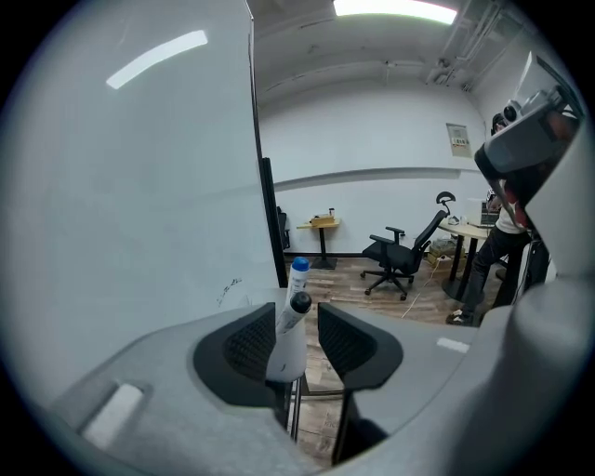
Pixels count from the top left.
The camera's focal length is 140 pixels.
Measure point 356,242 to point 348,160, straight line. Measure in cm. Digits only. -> 141.9
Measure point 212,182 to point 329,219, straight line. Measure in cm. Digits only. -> 200.3
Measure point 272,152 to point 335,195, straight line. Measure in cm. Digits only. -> 142.7
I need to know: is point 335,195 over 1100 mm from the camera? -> Yes
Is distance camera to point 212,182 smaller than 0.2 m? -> Yes
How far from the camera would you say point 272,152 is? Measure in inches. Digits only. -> 95.3
